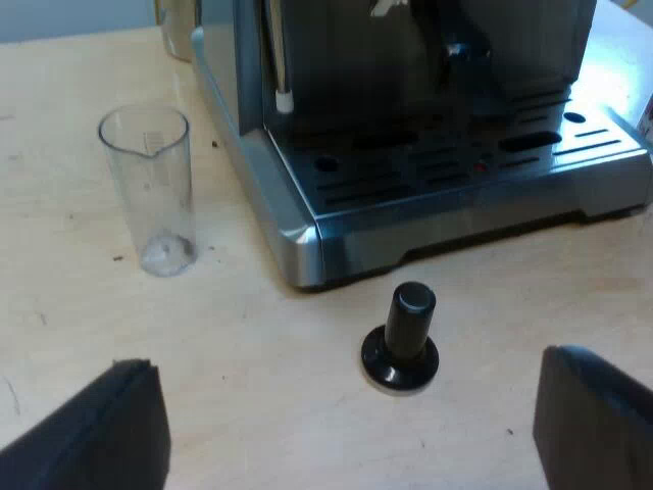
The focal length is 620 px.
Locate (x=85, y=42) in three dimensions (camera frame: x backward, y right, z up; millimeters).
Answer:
(-658, -263, 230)

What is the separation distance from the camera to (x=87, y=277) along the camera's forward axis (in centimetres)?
43.2

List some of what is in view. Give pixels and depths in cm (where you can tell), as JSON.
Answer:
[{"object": "clear measuring glass", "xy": [148, 190]}, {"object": "tamper", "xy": [400, 337], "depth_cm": 36.3}]

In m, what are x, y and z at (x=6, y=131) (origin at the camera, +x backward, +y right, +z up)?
(-0.541, -0.285, 0.112)

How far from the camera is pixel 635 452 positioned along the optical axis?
0.282ft

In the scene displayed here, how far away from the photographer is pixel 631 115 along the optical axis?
24.97 inches

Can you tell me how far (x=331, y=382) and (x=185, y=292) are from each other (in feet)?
0.401

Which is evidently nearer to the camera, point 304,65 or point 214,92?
point 304,65

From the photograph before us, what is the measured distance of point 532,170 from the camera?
461mm

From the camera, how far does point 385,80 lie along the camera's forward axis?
48.1 cm

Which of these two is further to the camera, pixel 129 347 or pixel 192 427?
pixel 129 347

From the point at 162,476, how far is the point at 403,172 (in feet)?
1.177

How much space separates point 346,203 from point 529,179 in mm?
140

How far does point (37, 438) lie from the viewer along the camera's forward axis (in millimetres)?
87

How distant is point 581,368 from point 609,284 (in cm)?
39.6

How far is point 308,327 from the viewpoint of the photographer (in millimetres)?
415

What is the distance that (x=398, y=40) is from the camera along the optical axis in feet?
1.511

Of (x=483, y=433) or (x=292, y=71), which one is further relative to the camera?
(x=292, y=71)
